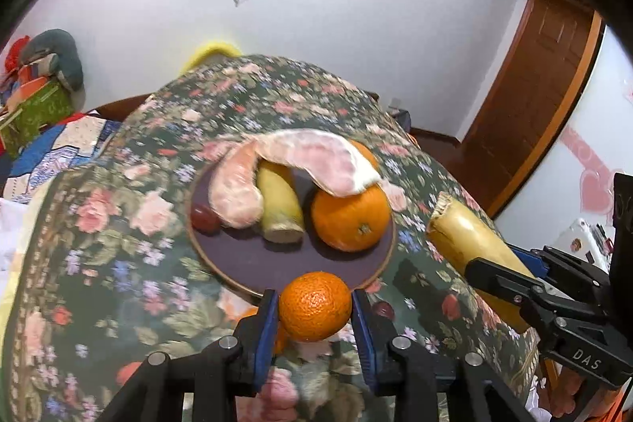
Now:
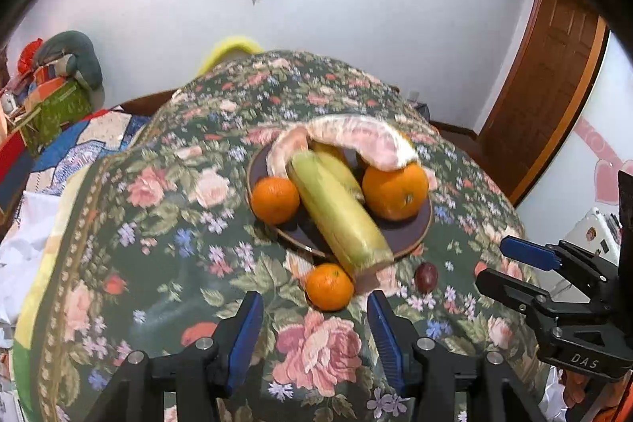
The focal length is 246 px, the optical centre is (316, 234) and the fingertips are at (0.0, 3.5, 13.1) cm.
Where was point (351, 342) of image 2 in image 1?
[285, 393]
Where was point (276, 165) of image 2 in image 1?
[215, 190]
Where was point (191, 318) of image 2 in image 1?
[126, 356]
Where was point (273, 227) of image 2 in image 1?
[208, 261]
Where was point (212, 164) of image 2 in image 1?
[157, 185]
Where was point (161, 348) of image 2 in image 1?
[100, 384]
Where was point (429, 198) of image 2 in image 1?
[394, 222]
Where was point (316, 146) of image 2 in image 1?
[263, 165]
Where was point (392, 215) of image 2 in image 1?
[346, 246]
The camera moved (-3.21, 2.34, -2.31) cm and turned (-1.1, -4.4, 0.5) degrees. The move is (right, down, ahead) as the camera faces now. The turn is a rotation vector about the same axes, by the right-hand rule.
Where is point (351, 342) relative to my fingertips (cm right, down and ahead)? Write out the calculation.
In image 1: (285, 393)
Lens distortion: too large to triangulate
Depth by eye ≈ 15.6 cm
Right of the camera ≈ 2.4 cm
Down from the camera ≈ 7.4 cm
From the fingertips = (right, down, depth) − fingertips = (2.4, 7.4, 15.6) − (0.0, 3.5, 13.1) = (2.4, 3.9, 2.5) cm
Between the fingers? no
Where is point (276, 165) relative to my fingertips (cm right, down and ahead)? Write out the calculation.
In image 1: (215, 190)
Lens distortion: too large to triangulate
Depth by eye ≈ 22.3 cm
Right of the camera ≈ -3.8 cm
Down from the camera ≈ -6.5 cm
From the fingertips = (right, down, depth) − fingertips = (-3.8, -6.5, 22.3) − (0.0, 3.5, 13.1) = (-3.8, -10.0, 9.2) cm
Between the fingers? no
